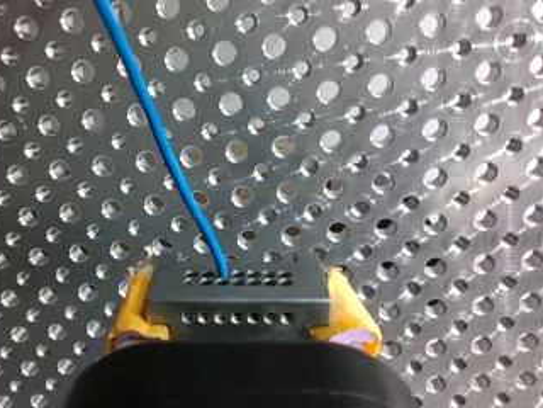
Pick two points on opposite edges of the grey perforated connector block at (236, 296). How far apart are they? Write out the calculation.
Physical size ≈ 4.0 cm
Opposite edges: (148, 296), (328, 296)
Apparent size = 328 − 148 = 180 px
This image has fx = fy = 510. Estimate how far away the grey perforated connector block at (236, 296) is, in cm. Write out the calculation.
Depth = focal length × physical size ÷ apparent size = 510 × 4.0 ÷ 180 = 11.3 cm
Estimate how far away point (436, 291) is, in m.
0.23
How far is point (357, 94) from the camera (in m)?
0.20
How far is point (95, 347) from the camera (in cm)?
25.6
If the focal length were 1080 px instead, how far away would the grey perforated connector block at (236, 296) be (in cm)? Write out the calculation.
Depth = focal length × physical size ÷ apparent size = 1080 × 4.0 ÷ 180 = 24.0 cm
